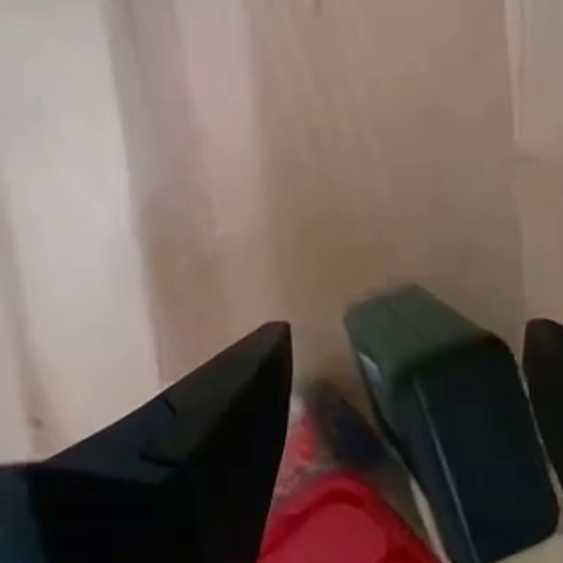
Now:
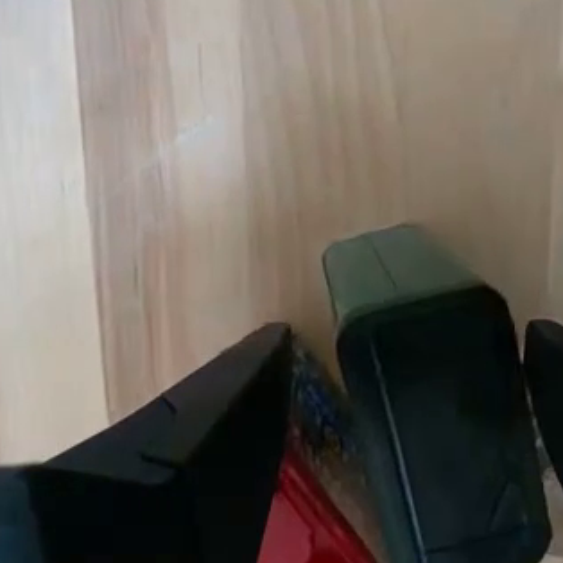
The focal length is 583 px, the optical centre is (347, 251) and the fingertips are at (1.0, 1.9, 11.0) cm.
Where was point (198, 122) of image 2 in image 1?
[231, 219]
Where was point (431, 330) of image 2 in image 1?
[458, 371]
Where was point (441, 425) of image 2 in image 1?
[475, 440]
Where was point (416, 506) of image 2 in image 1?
[462, 504]
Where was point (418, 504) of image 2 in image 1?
[464, 502]
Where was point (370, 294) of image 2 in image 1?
[406, 350]
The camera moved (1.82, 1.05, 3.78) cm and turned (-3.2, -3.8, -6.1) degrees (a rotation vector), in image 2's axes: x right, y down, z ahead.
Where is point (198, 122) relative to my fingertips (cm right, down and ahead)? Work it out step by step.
Same point in image 1: (231, 219)
Lens distortion: small
Corrected for the turn = (231, 219) rotated by (3.2, 3.8, 6.1) degrees = (276, 177)
Parallax in x = 276 - 198 = 78 px
Pixels from centre = 276 - 347 = -71 px
Depth = (focal length · move right - pixels from centre · move ahead) / parallax = (583 · 1.82 - (-71) · 3.78) / 78 = (1061.06 - (-268.38)) / 78 = 1329.44 / 78 = 17.0 cm
Right of the camera = (x - centre x) · depth / focal length = (198 - 347) · 17.0 / 583 = -4.3 cm
Down from the camera = (y - centre y) · depth / focal length = (122 - 251) · 17.0 / 583 = -3.8 cm
Offset = (right, down, depth) - fingertips = (-4.3, -3.8, 17.0) - (1.0, 1.9, 11.0) = (-5.3, -5.7, 6.0) cm
Between the fingers? no
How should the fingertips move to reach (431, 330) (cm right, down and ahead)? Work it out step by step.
Same point in image 1: (458, 371)
Lens distortion: small
Corrected for the turn = (458, 371) rotated by (3.2, 3.8, 6.1) degrees = (485, 352)
Parallax in x = 485 - 431 = 54 px
Pixels from centre = 485 - 347 = 138 px
Depth = (focal length · move right - pixels from centre · move ahead) / parallax = (583 · 1.82 - 138 · 3.78) / 54 = (1061.06 - 521.64) / 54 = 539.42 / 54 = 10.0 cm
Right of the camera = (x - centre x) · depth / focal length = (431 - 347) · 10.0 / 583 = 1.4 cm
Down from the camera = (y - centre y) · depth / focal length = (330 - 251) · 10.0 / 583 = 1.4 cm
Offset = (right, down, depth) - fingertips = (1.4, 1.4, 10.0) - (1.0, 1.9, 11.0) = (0.4, -0.5, -1.0) cm
Between the fingers? yes
